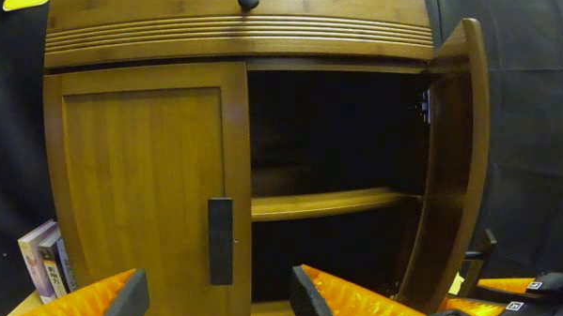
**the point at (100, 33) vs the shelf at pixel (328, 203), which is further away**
The shelf at pixel (328, 203)

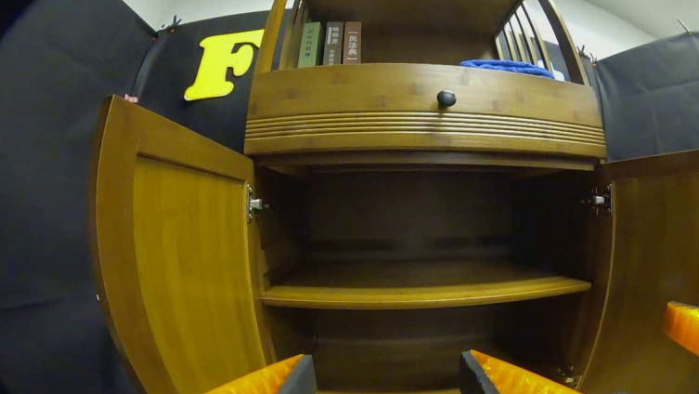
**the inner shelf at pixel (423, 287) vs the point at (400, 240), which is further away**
The point at (400, 240)

